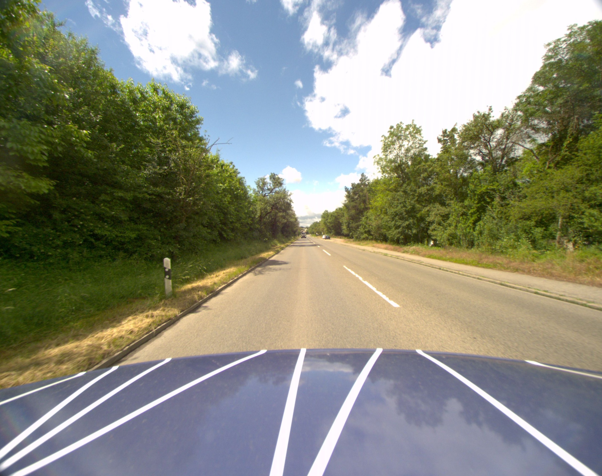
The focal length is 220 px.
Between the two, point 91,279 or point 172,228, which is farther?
point 172,228

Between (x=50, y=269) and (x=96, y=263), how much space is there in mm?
1116

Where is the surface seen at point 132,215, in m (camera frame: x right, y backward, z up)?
(-7.01, -9.49, 0.91)

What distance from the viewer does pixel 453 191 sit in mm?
20470

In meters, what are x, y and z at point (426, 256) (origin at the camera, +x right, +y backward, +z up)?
(8.52, -15.09, -1.23)

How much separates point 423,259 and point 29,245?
56.5ft

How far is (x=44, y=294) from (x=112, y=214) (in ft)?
11.3

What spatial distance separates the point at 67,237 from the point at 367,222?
33.3 meters

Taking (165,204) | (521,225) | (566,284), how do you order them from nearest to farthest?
(566,284) → (165,204) → (521,225)

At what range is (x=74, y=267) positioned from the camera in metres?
7.06

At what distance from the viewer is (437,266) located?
11.3 metres

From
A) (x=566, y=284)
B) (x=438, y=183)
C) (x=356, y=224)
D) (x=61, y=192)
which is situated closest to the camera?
(x=566, y=284)

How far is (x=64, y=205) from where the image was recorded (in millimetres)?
7271

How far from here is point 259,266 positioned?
12.1 m

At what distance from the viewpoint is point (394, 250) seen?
66.4 ft

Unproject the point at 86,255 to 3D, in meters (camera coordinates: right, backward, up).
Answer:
(-7.03, -7.48, -0.56)

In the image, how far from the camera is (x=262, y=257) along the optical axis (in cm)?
1579

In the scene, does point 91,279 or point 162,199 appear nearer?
point 91,279

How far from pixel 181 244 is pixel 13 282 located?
5.82m

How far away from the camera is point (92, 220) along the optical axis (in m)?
7.49

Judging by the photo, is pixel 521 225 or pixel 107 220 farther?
pixel 521 225

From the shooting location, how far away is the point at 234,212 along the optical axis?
18861 millimetres

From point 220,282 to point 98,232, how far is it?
14.8ft
